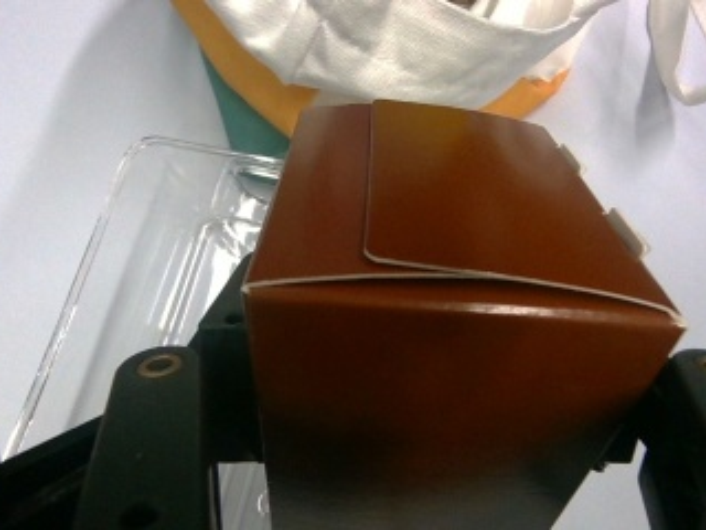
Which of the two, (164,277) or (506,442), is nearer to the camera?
(506,442)

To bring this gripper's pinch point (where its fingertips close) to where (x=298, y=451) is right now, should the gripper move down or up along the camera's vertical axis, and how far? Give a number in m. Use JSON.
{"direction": "down", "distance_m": 0.023}

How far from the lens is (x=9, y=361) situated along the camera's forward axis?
246 mm

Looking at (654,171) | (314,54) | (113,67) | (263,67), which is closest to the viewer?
(314,54)

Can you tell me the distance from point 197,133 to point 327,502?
0.781 ft

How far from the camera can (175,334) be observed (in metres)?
0.243

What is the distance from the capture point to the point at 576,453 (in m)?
0.078

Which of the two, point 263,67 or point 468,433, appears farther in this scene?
point 263,67

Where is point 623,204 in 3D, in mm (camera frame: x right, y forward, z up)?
(142, 248, 32)

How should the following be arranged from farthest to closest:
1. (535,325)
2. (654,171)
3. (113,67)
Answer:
1. (113,67)
2. (654,171)
3. (535,325)

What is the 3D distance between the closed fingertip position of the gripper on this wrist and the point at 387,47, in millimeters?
100

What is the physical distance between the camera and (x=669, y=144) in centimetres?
25.5

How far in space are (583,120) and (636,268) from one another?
227mm

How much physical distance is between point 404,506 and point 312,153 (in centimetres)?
6.7

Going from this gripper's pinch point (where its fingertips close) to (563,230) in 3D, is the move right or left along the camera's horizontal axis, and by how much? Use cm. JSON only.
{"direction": "right", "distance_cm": 2.0}

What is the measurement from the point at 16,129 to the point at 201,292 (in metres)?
0.158

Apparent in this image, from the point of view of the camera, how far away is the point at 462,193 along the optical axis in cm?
7.8

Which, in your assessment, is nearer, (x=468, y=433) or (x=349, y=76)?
(x=468, y=433)

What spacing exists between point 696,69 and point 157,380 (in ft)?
0.973

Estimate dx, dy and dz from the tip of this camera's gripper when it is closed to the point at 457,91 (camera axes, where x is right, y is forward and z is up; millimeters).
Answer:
(27, 66, 73)

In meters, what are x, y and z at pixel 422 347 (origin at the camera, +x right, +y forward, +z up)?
(0.009, 0.064, -0.011)

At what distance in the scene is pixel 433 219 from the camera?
72mm

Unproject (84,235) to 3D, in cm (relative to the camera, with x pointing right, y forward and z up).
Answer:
(-14.6, 26.4, 1.6)

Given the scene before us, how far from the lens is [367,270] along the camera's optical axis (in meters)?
0.063

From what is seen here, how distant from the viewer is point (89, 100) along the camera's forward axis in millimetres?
288

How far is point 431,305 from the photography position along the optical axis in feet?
0.199

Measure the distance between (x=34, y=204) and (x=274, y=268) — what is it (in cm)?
27.0
